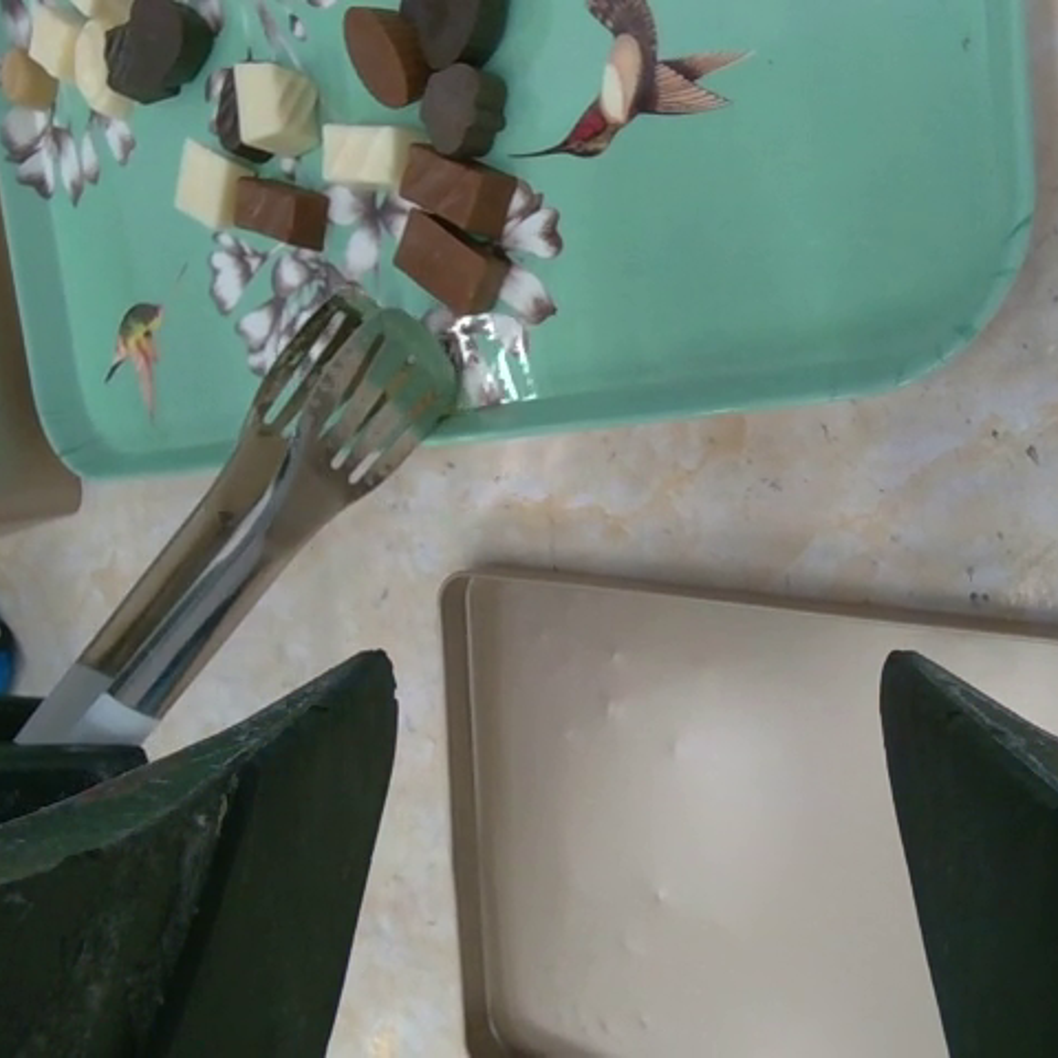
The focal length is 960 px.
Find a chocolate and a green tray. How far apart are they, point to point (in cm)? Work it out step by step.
Chocolate: at (459, 270), depth ≈ 30.5 cm
Green tray: at (776, 265), depth ≈ 26.9 cm
Offset across the image ≈ 9.8 cm
Depth offset = 30.5 - 26.9 = 3.6 cm
Straight-line distance = sqrt(offset across the image^2 + depth offset^2) = sqrt(9.8^2 + 3.6^2) = 10.4 cm
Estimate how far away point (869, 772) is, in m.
0.281
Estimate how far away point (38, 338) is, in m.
0.445
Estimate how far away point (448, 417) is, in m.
0.336
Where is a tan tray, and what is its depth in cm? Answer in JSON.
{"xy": [686, 915], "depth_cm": 32.1}
